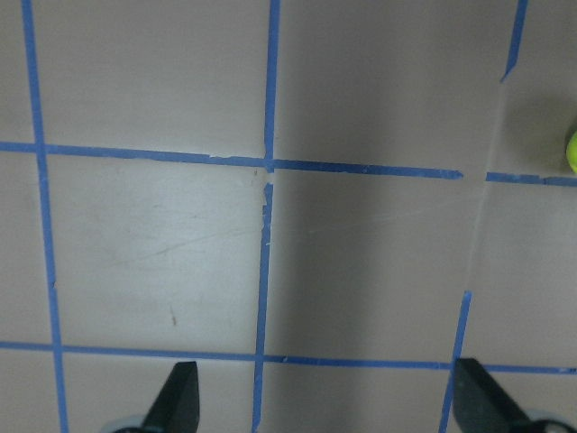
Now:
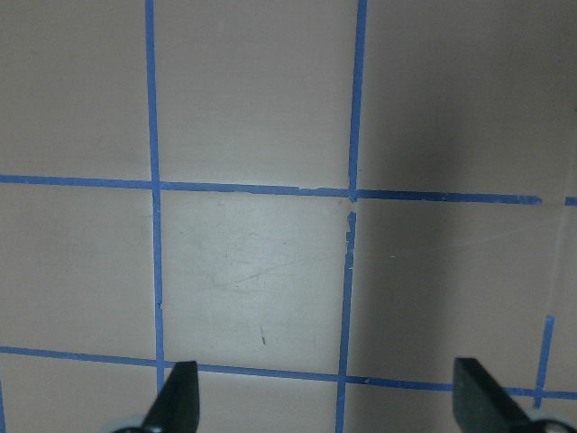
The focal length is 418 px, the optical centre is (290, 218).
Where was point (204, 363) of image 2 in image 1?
[108, 347]
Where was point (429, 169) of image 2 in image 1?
[351, 138]
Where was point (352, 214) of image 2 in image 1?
[269, 185]
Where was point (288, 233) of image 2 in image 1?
[199, 205]
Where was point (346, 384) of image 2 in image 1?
[264, 364]
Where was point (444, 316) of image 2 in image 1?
[363, 292]
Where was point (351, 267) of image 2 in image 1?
[268, 243]
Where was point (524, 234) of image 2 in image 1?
[445, 209]
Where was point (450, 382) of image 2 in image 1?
[370, 359]
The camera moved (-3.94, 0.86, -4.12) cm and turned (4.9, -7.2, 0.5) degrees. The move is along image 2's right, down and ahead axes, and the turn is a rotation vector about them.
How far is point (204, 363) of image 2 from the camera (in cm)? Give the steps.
In image 1: (108, 347)
Lens distortion: small
With the camera's turn undone = (108, 347) rotated by (-4.9, 7.2, -0.5) degrees = (164, 382)
Shift in x = 164 - 204 = -40 px
Pixels from centre = 164 - 290 = -126 px
Depth = (focal length * move right - pixels from centre * move ahead) / shift = (418 * (-3.94) - (-126) * (-4.12)) / (-40) = (-1646.92 - 519.12) / (-40) = -2166.04 / (-40) = 54.2 cm
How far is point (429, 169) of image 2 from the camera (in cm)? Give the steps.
In image 1: (351, 138)
Lens distortion: small
With the camera's turn undone = (351, 138) rotated by (-4.9, 7.2, -0.5) degrees = (404, 172)
Shift in x = 404 - 429 = -25 px
Pixels from centre = 404 - 290 = 114 px
Depth = (focal length * move right - pixels from centre * move ahead) / shift = (418 * (-3.94) - 114 * (-4.12)) / (-25) = (-1646.92 - (-469.68)) / (-25) = -1177.24 / (-25) = 47.1 cm
